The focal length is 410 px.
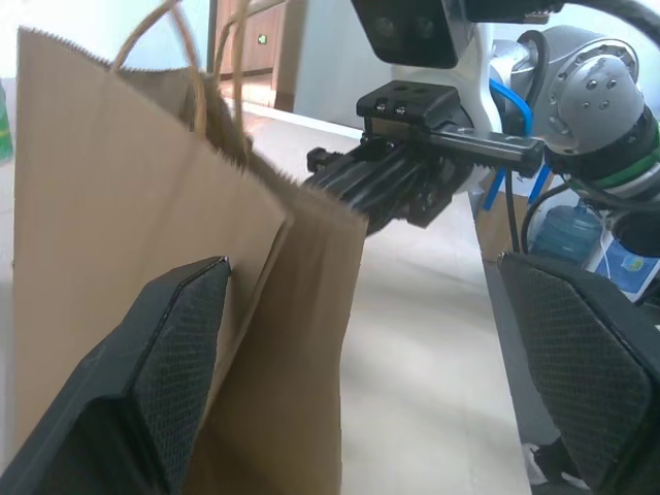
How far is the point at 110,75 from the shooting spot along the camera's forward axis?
12.0 centimetres

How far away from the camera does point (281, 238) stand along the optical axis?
91mm

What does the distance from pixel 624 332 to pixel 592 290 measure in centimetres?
1.1

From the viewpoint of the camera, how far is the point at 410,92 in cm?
18.0

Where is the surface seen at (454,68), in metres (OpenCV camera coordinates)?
(0.055, -0.079, 0.181)

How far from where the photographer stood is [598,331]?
6.6 centimetres

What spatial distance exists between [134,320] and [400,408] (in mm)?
189

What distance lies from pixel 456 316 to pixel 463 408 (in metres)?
0.091

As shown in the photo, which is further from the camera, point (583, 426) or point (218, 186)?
point (218, 186)

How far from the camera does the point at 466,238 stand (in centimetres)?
43.8

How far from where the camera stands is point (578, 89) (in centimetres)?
22.8

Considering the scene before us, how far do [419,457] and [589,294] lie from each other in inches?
6.33

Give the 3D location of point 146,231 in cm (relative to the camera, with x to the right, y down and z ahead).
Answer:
(-5.2, -0.4, 11.4)

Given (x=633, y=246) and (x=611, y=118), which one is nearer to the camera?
(x=611, y=118)

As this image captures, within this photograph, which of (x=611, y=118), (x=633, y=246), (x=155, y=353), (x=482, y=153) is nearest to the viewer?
(x=155, y=353)

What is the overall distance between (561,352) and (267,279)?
6.4 centimetres

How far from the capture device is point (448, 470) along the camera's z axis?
0.196m

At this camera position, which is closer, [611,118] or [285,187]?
[285,187]

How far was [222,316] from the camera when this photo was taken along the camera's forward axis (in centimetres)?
9.7

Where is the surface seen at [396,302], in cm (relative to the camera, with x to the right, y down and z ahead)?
(5.0, 4.3, 31.2)

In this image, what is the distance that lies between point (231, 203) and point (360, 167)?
0.257 feet

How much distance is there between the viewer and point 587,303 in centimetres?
7.0

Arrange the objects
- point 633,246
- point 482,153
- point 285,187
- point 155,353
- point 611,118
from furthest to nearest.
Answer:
point 633,246
point 611,118
point 482,153
point 285,187
point 155,353
